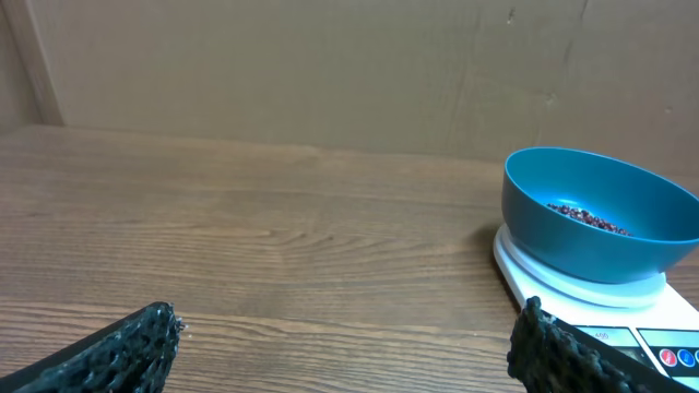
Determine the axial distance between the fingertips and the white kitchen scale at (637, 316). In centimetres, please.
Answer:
15.2 centimeters
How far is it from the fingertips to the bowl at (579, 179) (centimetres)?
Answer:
39.9 centimeters
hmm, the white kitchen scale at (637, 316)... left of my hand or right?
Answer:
right
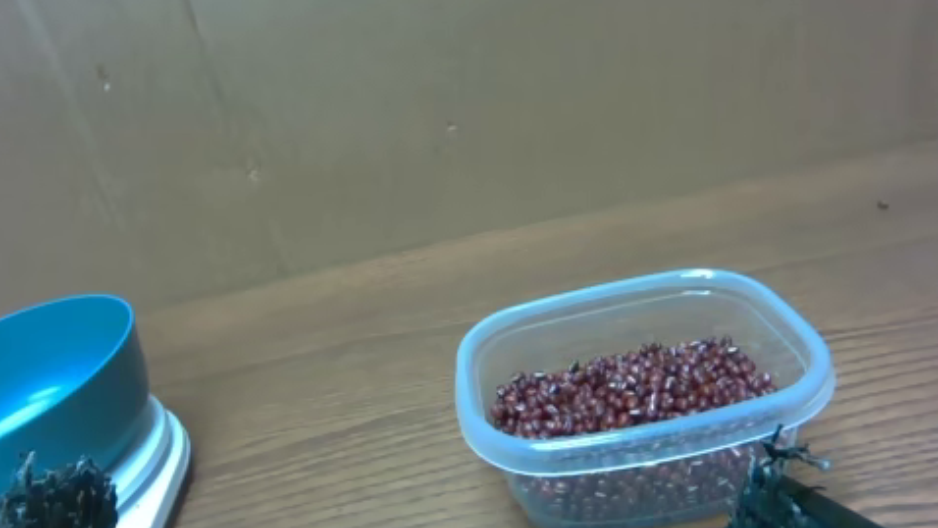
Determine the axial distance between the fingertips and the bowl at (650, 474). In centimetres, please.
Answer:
13.0 centimeters
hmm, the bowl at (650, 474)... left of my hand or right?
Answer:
right
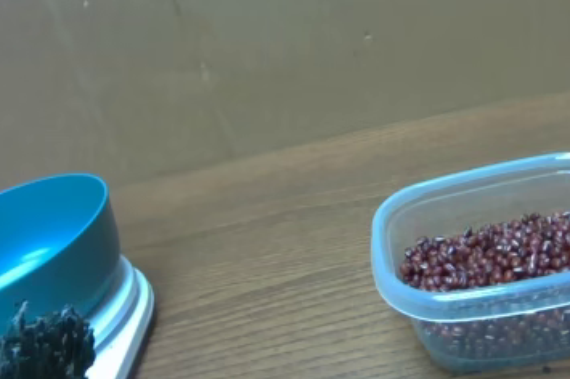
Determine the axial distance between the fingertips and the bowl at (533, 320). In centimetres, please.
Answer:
13.0 centimeters
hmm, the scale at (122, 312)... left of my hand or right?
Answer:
left
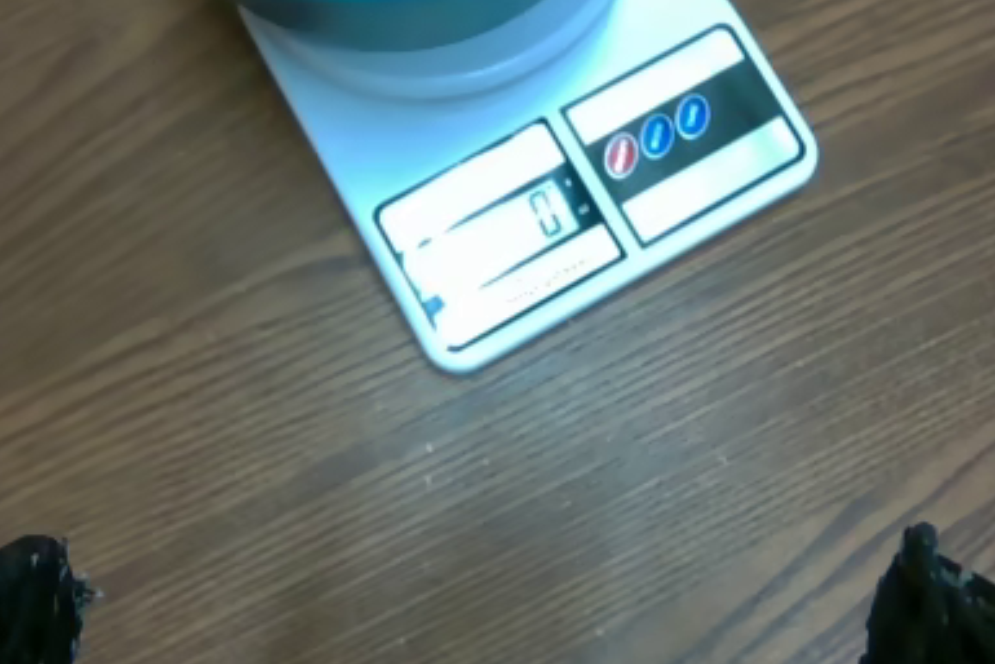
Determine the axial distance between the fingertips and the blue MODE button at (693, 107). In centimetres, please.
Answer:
21.5 centimeters
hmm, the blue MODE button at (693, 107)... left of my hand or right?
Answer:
right
